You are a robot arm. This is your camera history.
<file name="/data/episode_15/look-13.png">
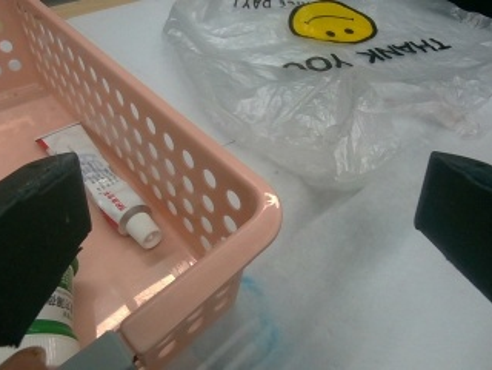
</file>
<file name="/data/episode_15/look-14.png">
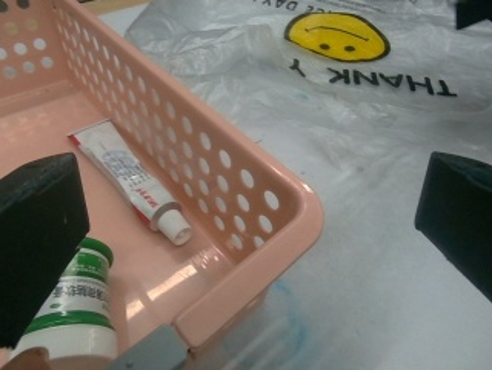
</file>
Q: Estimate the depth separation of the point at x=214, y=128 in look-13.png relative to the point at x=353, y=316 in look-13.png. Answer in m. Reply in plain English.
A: Looks like 0.092 m.
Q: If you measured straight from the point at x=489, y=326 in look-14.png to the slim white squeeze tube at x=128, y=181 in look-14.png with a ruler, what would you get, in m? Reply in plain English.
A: Roughly 0.218 m in a straight line.
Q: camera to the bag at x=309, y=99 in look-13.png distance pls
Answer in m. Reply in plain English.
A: I'd estimate 0.309 m.
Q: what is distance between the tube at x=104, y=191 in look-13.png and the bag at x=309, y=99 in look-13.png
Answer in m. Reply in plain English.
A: Roughly 0.200 m.
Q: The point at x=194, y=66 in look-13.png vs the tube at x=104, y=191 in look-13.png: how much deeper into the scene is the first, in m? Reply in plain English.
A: 0.134 m more distance.
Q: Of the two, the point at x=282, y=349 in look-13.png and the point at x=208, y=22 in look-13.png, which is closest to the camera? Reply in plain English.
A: the point at x=282, y=349 in look-13.png
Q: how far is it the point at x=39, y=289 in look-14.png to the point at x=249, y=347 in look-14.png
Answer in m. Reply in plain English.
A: It comes to 0.122 m.
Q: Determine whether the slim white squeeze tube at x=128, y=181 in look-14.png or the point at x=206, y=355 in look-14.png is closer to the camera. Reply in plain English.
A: I'd say the point at x=206, y=355 in look-14.png.
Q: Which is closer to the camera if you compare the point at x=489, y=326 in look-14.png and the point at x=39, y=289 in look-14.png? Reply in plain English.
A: Going with the point at x=39, y=289 in look-14.png.
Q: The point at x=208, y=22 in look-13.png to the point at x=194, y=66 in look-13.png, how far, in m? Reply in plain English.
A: My estimate is 0.109 m.
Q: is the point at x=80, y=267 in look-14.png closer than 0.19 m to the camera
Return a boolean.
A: True
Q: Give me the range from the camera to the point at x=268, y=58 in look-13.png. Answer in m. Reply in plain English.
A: Roughly 0.356 m.
